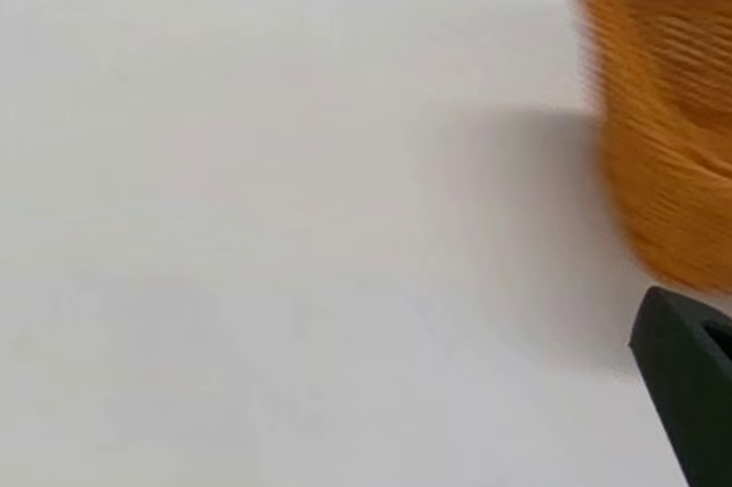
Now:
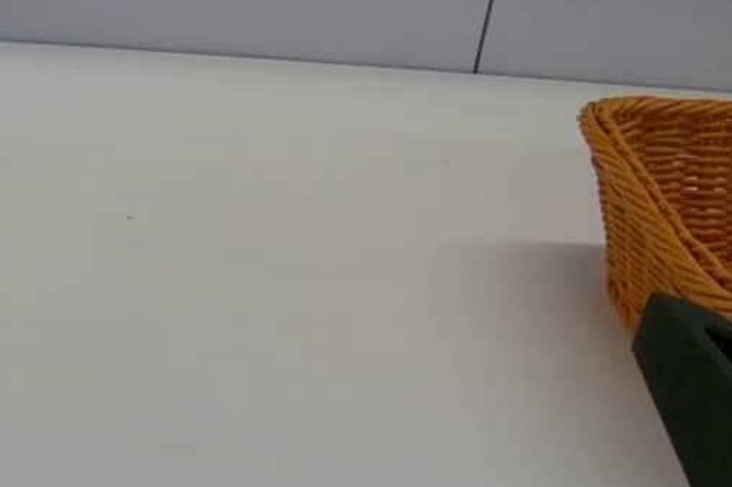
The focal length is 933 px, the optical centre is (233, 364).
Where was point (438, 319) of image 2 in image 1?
[428, 187]
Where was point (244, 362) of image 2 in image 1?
[241, 228]
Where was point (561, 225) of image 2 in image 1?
[551, 90]
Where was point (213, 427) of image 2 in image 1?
[212, 291]
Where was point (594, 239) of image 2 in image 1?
[583, 106]
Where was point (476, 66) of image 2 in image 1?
out of view
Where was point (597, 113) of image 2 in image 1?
out of view
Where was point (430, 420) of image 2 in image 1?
[415, 285]
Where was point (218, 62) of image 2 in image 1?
out of view
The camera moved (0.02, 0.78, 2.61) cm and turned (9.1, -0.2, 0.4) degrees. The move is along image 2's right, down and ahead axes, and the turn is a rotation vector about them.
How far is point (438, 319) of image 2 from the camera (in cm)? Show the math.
In image 1: (428, 187)
Lens distortion: small
Corrected for the turn = (428, 187) rotated by (-9.1, 0.2, -0.4) degrees = (427, 336)
Disparity in y = 336 - 319 = 17 px
Pixels from centre = 336 - 364 = -28 px
Depth = (focal length * move down - pixels from centre * move ahead) / disparity = (933 * 0.78 - (-28) * 2.61) / 17 = (727.74 - (-73.08)) / 17 = 800.82 / 17 = 47.1 cm
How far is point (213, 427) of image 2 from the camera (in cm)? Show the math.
In image 1: (212, 291)
Lens distortion: small
Corrected for the turn = (212, 291) rotated by (-9.1, 0.2, -0.4) degrees = (215, 440)
Disparity in y = 440 - 427 = 13 px
Pixels from centre = 440 - 364 = 76 px
Depth = (focal length * move down - pixels from centre * move ahead) / disparity = (933 * 0.78 - 76 * 2.61) / 13 = (727.74 - 198.36) / 13 = 529.38 / 13 = 40.7 cm
